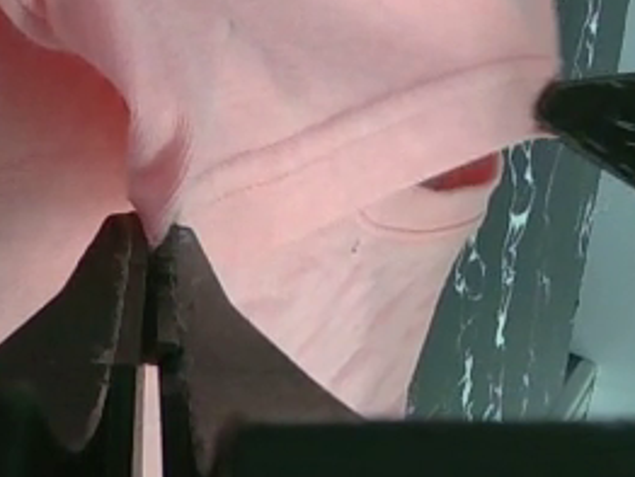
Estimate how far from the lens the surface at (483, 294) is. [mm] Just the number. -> 401
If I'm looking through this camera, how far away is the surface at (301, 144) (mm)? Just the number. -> 206
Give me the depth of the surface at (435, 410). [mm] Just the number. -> 393
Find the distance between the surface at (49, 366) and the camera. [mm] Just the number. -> 85
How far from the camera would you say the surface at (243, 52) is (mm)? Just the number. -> 179
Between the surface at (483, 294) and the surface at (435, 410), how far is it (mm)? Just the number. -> 50
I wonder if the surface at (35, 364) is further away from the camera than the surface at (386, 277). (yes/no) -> No.
